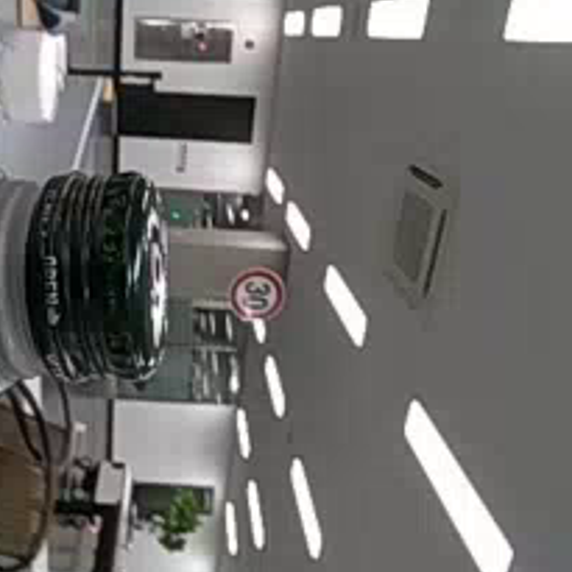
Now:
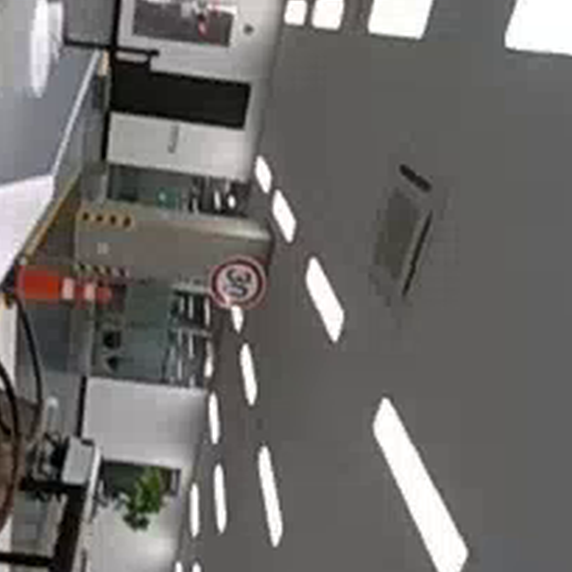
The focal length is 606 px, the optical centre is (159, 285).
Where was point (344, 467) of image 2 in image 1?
[379, 473]
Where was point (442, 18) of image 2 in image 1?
[440, 17]
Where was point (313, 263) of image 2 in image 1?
[331, 270]
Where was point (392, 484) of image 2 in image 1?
[428, 487]
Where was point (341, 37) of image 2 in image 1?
[341, 44]
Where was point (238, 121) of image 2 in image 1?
[245, 135]
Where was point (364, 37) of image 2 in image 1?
[363, 42]
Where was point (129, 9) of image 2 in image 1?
[130, 35]
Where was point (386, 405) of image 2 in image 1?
[416, 408]
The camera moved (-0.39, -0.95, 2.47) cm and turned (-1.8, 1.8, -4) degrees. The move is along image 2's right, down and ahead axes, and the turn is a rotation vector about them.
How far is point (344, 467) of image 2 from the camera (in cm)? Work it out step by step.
Same point in image 1: (379, 473)
Lens distortion: small
Without the rotation = (379, 473) rotated by (1.8, -1.8, 4) degrees = (343, 464)
Parallax in y = 464 - 467 = -3 px, too small to triangulate
Estimated depth ≈ 455.0 cm
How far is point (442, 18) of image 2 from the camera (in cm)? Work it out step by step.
Same point in image 1: (440, 17)
Lens distortion: small
Without the rotation = (440, 17) rotated by (1.8, -1.8, 4) degrees = (439, 18)
Parallax in x = 439 - 442 = -3 px, too small to triangulate
Estimated depth ≈ 392.6 cm
